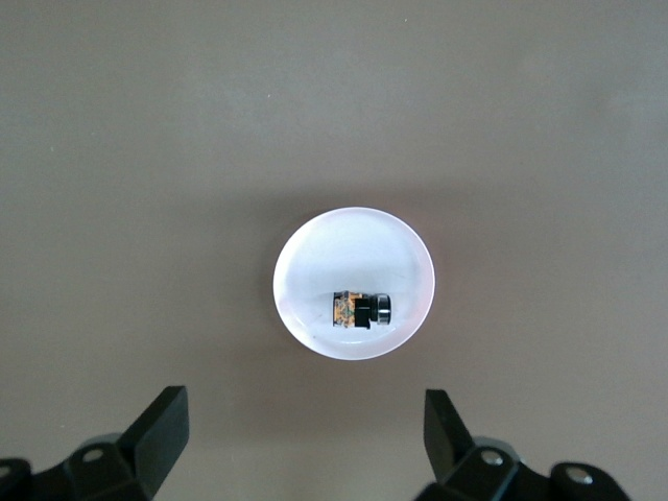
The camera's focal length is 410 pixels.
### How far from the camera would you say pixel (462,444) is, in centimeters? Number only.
11.4

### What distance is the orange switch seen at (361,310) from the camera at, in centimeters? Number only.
45.7

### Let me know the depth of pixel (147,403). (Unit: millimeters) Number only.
513

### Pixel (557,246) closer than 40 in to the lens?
Yep.

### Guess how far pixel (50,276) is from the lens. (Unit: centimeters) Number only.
46.6

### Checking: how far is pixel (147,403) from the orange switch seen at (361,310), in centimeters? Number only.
30.4

